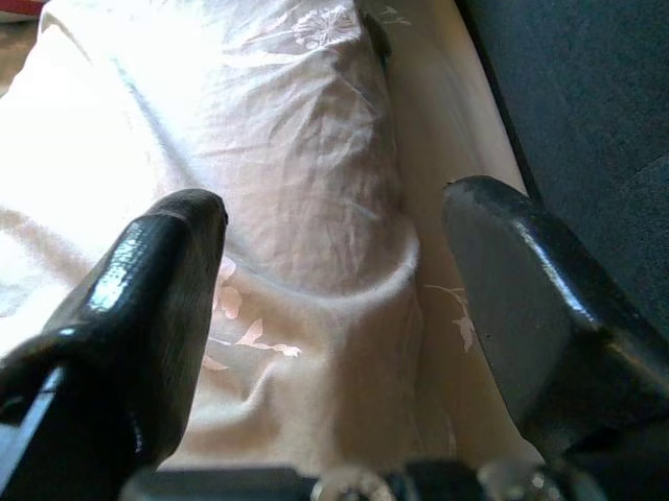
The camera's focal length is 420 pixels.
the spot at pixel 379,297 or the spot at pixel 607,29 nearer to camera
Tell me briefly.
The spot at pixel 379,297 is closer.
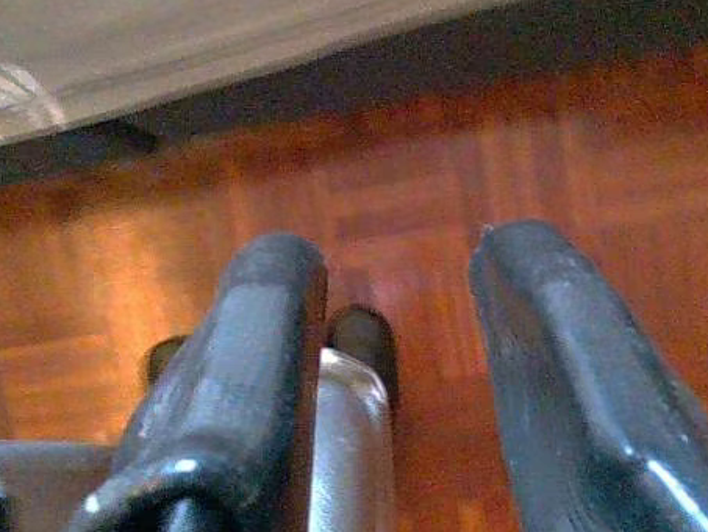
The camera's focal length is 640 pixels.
the spot at pixel 271,179 or the spot at pixel 180,371 nearer to camera
Tell me briefly.
The spot at pixel 180,371 is closer.
